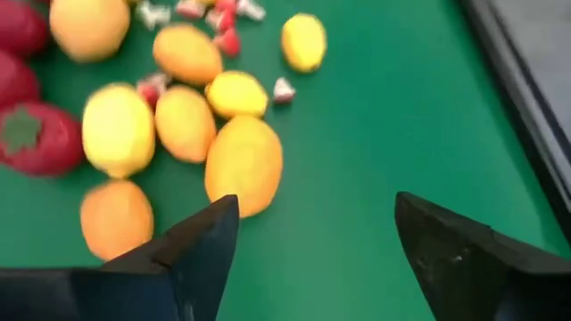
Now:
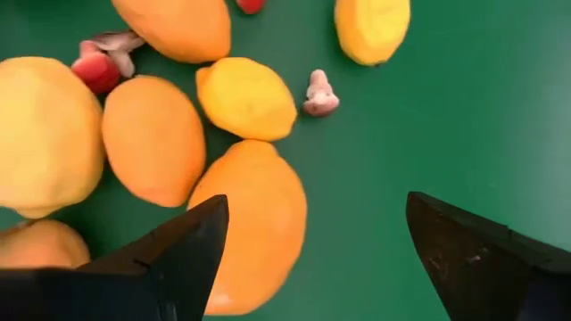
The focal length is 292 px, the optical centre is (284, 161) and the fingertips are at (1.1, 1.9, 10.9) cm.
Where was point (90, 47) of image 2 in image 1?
[144, 81]
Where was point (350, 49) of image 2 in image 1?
[294, 64]
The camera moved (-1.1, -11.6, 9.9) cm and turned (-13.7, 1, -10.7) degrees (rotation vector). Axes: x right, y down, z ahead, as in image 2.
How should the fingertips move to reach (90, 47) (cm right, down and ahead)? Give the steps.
In image 1: (144, 81)
Lens distortion: small
Without the rotation = (144, 81) rotated by (13.7, -1, 10.7) degrees = (148, -31)
Disparity in y = -31 - 47 = -78 px
Pixels from centre = -31 - 161 = -192 px
Depth = (focal length * move down - pixels from centre * move ahead) / disparity = (292 * (-11.6) - (-192) * 9.9) / (-78) = (-3387.2 - (-1900.8)) / (-78) = -1486.4 / (-78) = 19.1 cm
Right of the camera: about -12.9 cm
Down from the camera: about -7.6 cm
From the fingertips = (right, down, depth) - fingertips = (-12.9, -7.6, 19.1) - (1.1, 1.9, 10.9) = (-14.0, -9.5, 8.2) cm
Would the fingertips close on that exact spot? no
